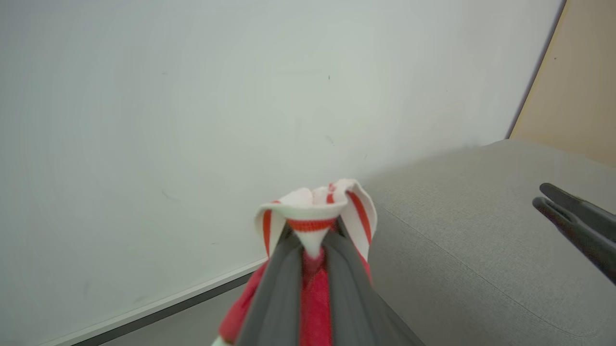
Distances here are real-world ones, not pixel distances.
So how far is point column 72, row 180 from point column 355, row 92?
About 667 mm.
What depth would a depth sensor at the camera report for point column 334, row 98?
About 637 mm.
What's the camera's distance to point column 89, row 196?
About 430 mm.
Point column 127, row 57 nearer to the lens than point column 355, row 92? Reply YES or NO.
YES.
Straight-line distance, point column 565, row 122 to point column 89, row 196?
About 2004 mm.
